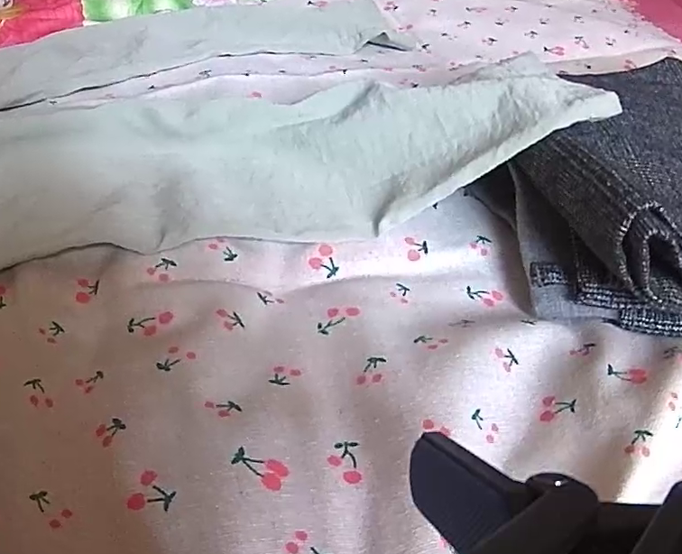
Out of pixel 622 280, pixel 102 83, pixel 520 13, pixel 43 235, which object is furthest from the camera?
pixel 520 13

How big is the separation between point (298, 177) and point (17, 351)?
165mm

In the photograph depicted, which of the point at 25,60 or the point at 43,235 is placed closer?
the point at 43,235

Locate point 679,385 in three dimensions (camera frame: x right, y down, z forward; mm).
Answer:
(140, 42, 246)

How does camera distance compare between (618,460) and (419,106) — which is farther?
(419,106)

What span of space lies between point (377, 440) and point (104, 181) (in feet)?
0.64

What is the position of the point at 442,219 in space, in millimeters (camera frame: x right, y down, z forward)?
(52, -28, 335)

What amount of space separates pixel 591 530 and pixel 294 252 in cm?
22.9

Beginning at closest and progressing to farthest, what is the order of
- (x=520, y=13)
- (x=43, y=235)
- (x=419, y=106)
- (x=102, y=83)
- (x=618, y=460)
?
(x=618, y=460)
(x=43, y=235)
(x=419, y=106)
(x=102, y=83)
(x=520, y=13)

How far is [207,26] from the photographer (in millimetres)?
506

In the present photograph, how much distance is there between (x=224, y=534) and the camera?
17.9 cm

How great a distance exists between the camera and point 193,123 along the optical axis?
14.56 inches

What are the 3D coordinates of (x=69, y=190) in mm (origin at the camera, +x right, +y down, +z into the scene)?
(-131, -43, 305)

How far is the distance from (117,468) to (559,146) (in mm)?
228

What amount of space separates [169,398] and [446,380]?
3.85 inches

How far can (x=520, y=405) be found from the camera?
24.1cm

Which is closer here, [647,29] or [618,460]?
[618,460]

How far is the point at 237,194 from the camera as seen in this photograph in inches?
12.67

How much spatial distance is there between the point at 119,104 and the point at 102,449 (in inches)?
9.67

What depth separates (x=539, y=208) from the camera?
11.83 inches

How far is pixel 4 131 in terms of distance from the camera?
0.34m

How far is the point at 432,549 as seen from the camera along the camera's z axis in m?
0.18

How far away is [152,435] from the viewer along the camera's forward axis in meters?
0.21
